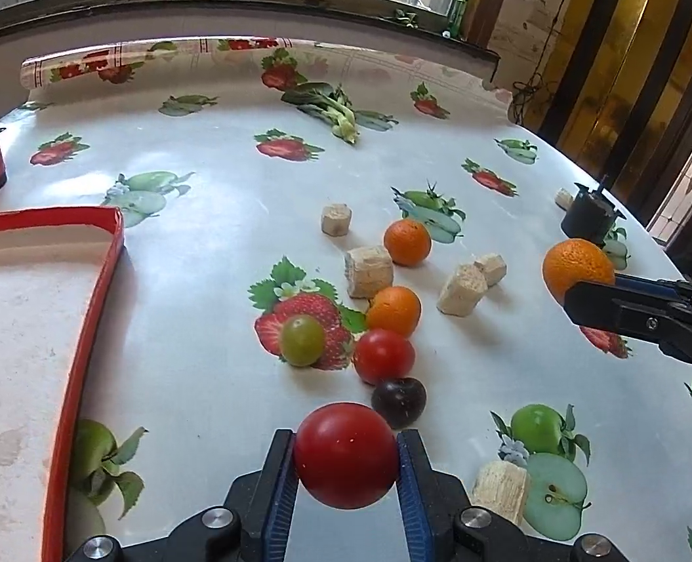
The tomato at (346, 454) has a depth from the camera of 9.6 centimetres.
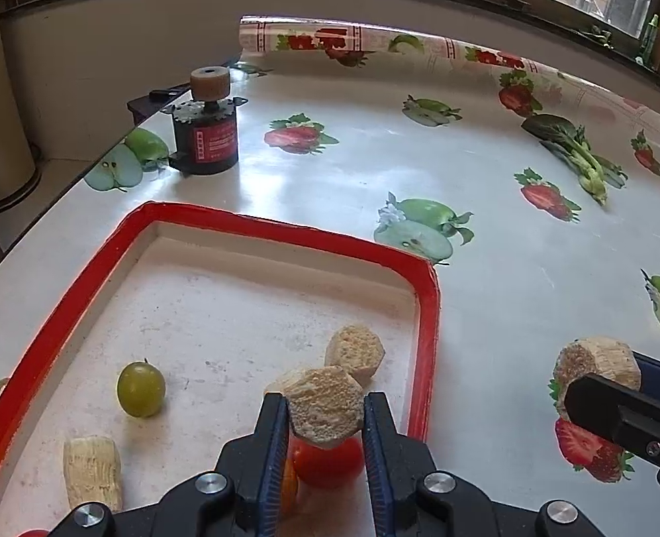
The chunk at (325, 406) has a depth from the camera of 11.2 centimetres.
